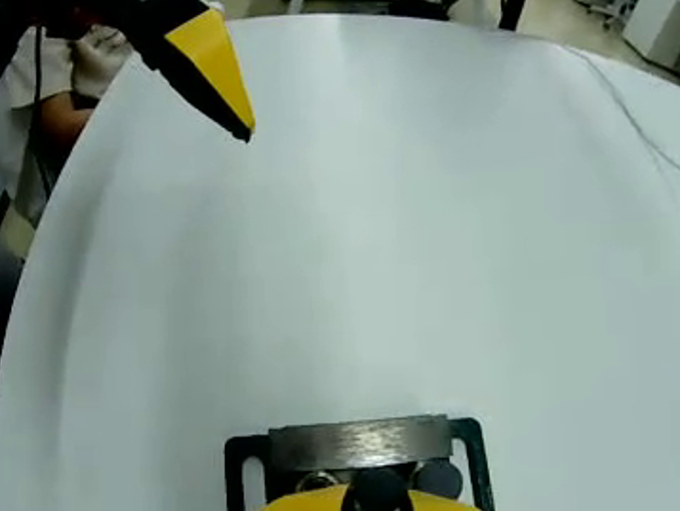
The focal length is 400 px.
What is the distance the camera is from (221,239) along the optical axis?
0.260 metres

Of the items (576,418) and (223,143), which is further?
(223,143)

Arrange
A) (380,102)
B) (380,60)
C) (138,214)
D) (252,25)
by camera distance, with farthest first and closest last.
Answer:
(252,25)
(380,60)
(380,102)
(138,214)

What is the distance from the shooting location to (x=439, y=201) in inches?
11.20

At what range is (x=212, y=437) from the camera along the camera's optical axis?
19.0 cm

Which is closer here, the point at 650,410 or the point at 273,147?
the point at 650,410

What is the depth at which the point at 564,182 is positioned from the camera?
0.307m

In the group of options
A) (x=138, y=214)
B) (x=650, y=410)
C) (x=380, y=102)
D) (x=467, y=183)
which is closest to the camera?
(x=650, y=410)

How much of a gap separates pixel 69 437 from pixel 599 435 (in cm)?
31.9

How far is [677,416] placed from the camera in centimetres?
19.3

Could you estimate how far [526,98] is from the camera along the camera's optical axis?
37.7 centimetres

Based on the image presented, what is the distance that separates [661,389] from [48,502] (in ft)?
1.328

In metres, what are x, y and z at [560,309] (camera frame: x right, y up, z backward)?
(0.146, -0.033, -0.238)

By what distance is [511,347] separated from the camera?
0.731 feet

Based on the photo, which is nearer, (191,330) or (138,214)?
(191,330)

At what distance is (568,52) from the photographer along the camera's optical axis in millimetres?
469

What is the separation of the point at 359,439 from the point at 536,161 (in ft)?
0.924

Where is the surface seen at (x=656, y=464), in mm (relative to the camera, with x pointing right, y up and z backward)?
(205, -130, -176)

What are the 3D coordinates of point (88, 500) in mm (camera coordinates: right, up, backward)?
(-144, -130, -162)

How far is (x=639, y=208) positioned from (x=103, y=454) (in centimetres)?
45.5

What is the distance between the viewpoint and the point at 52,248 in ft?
0.831

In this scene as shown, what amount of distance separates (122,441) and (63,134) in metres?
0.600

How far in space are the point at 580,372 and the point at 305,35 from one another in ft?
1.439
